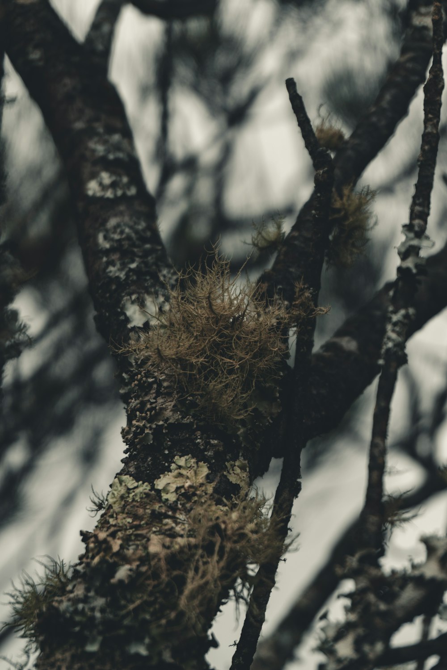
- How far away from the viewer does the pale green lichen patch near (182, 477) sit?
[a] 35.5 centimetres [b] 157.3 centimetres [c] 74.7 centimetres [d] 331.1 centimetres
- a
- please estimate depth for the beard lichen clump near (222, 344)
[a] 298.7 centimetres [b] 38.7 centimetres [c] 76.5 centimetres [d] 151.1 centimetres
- b
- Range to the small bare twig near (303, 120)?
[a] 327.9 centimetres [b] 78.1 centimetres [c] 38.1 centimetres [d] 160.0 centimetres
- c
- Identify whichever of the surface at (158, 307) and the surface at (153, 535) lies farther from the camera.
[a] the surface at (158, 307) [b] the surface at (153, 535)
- a
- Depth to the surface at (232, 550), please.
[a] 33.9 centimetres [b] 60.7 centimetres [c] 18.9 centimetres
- a
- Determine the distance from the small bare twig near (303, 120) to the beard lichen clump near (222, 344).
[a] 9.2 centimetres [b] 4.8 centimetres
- a
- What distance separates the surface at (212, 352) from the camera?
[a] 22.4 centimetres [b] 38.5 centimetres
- b
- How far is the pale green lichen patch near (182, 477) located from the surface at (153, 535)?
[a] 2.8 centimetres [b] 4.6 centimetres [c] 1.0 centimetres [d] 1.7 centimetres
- a
